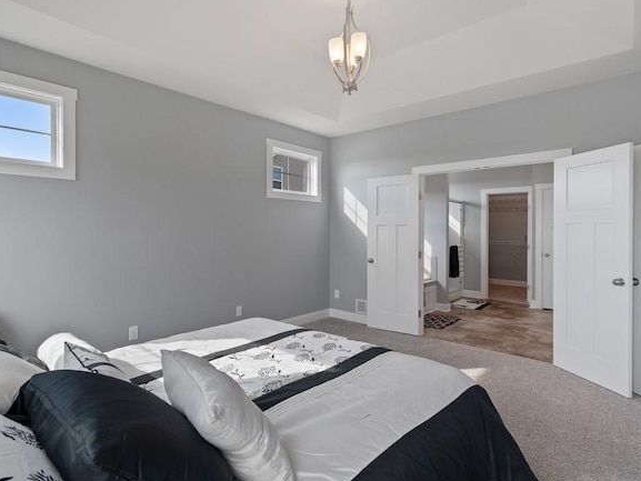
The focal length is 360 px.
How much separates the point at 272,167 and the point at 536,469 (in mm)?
3980

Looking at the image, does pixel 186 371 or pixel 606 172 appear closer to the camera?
pixel 186 371

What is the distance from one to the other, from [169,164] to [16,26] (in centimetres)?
150

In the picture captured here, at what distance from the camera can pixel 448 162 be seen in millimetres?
4468

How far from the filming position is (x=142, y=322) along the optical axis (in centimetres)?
345

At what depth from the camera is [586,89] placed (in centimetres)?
356

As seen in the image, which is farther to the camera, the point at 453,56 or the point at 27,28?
the point at 453,56

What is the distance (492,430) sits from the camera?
5.50 ft

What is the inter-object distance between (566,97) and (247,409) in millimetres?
4231

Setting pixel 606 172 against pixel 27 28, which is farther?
pixel 606 172

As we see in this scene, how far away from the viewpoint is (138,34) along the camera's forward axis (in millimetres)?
2781

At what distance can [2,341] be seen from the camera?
2.52m

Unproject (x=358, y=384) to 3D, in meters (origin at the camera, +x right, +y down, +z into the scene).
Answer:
(0.17, 0.65, 1.64)

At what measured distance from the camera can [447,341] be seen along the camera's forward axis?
14.5ft

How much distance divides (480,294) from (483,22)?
552 centimetres

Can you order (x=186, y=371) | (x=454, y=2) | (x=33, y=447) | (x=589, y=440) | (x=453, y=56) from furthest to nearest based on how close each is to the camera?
(x=453, y=56) → (x=454, y=2) → (x=589, y=440) → (x=186, y=371) → (x=33, y=447)

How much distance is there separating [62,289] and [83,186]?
89 cm

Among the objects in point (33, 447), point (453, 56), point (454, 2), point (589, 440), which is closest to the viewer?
point (33, 447)

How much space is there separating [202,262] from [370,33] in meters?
2.88

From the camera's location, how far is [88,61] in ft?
9.96

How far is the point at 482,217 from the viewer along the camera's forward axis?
7.39m

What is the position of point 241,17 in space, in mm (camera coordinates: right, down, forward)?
(-673, -1897, 3021)

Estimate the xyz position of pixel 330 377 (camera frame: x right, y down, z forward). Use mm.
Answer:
(46, 650, 1723)
